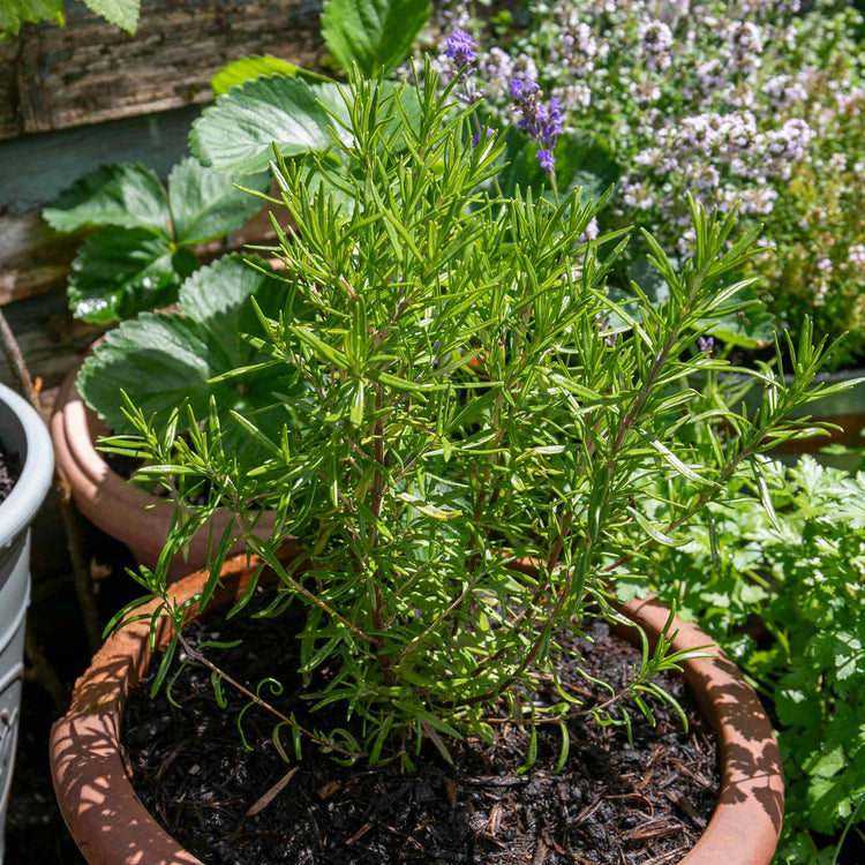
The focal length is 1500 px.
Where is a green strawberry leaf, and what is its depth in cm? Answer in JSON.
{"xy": [192, 354], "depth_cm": 82.6}
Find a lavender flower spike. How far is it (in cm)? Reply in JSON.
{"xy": [538, 119], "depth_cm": 70.1}
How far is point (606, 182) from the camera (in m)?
0.880
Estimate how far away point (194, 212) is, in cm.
90.2
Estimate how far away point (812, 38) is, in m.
1.095
